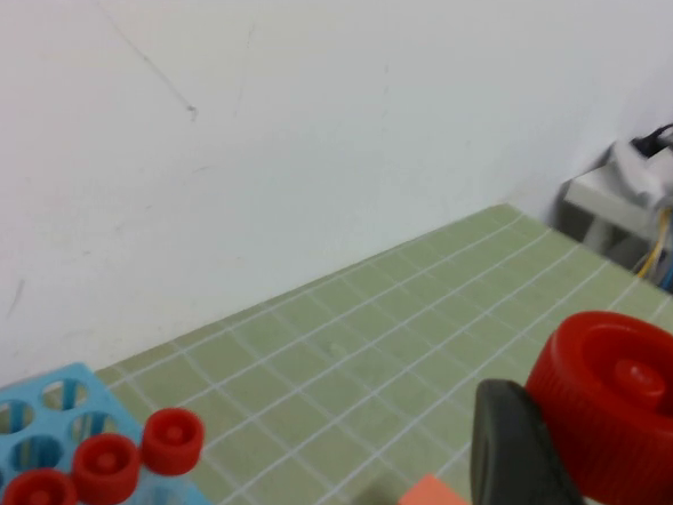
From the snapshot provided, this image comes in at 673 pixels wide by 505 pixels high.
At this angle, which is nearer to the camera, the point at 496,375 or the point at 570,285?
the point at 496,375

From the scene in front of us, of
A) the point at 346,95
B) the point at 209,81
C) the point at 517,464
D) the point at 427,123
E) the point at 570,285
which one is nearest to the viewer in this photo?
the point at 517,464

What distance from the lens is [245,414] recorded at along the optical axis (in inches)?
17.74

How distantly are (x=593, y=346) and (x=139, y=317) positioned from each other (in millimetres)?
383

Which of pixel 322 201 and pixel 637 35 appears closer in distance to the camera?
pixel 322 201

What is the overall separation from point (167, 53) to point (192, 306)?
192mm

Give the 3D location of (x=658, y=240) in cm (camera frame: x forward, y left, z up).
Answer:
(95.2, -44.1, 1.6)

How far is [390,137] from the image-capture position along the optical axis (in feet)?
1.861

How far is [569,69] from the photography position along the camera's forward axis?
0.759m

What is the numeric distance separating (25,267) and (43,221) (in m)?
0.028

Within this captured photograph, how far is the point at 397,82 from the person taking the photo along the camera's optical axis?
53.3 cm

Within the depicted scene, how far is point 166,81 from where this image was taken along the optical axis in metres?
0.370

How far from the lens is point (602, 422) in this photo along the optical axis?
0.100 m

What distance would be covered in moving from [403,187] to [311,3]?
0.240m

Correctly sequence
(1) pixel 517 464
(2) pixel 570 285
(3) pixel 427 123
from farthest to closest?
(2) pixel 570 285
(3) pixel 427 123
(1) pixel 517 464

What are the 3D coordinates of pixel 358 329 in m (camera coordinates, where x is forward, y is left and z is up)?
(0.564, -0.018, -0.063)

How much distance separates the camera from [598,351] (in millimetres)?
113

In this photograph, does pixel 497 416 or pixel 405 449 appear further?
pixel 405 449

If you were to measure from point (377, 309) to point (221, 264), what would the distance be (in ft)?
0.536

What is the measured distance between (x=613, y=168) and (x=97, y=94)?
2.950 ft

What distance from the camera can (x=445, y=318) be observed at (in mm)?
610

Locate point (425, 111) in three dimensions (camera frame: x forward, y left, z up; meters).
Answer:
(0.587, -0.075, 0.119)

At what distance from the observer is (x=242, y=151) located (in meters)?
0.444
